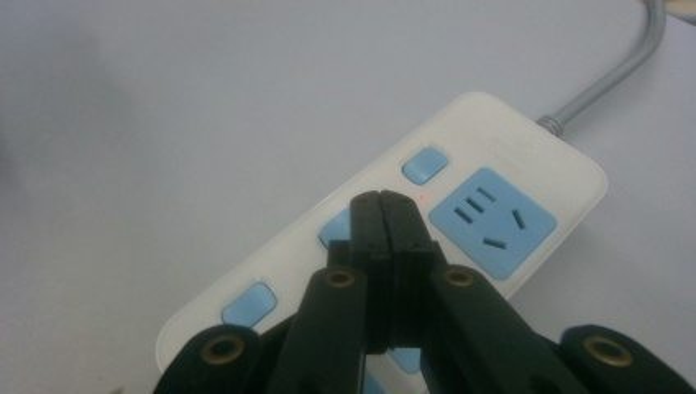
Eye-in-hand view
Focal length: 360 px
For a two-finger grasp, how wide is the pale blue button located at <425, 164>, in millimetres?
11 mm.
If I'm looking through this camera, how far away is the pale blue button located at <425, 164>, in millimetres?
142 mm.
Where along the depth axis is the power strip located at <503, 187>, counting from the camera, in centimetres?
13.5 cm.
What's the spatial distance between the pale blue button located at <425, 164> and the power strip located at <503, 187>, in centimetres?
3.0 cm.
